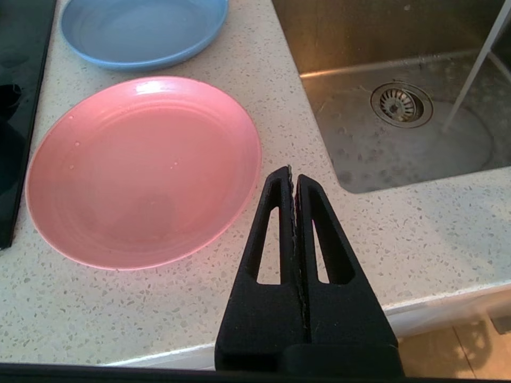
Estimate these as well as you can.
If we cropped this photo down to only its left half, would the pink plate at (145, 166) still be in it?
yes
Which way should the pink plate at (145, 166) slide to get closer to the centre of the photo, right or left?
right
